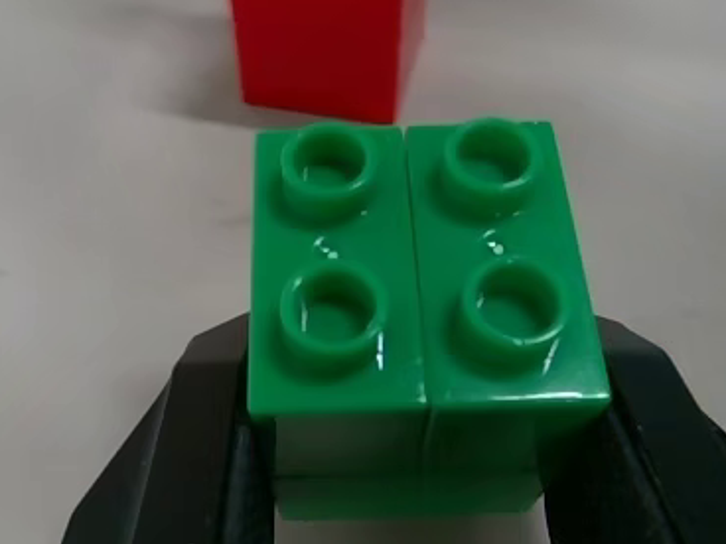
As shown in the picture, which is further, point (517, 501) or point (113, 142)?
point (113, 142)

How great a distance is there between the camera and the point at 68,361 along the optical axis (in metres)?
0.110

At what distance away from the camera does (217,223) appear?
0.420 ft

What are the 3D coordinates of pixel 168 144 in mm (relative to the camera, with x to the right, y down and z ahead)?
(-35, -23, 139)

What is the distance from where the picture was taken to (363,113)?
137 mm

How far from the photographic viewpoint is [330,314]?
0.074 meters

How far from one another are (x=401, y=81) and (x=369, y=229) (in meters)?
0.065

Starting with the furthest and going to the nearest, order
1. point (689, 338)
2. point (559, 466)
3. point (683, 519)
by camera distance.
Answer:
point (689, 338) > point (559, 466) > point (683, 519)

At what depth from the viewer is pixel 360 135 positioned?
0.264 feet

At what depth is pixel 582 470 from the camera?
3.13 inches

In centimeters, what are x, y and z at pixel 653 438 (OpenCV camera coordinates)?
(2.6, 1.5, 7.0)

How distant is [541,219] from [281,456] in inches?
1.39

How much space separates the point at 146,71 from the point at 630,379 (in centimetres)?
11.2

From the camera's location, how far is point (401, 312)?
7.4 cm

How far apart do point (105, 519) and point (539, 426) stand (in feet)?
0.132

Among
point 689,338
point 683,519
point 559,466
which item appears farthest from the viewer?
point 689,338

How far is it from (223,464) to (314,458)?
0.040 feet

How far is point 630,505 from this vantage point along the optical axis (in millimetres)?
68

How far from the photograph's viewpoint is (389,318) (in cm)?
7.4

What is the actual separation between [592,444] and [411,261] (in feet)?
0.083

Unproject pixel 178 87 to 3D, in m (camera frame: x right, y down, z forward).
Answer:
(-0.035, -0.035, 0.148)

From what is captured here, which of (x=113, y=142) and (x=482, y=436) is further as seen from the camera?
(x=113, y=142)

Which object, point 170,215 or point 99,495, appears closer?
point 99,495
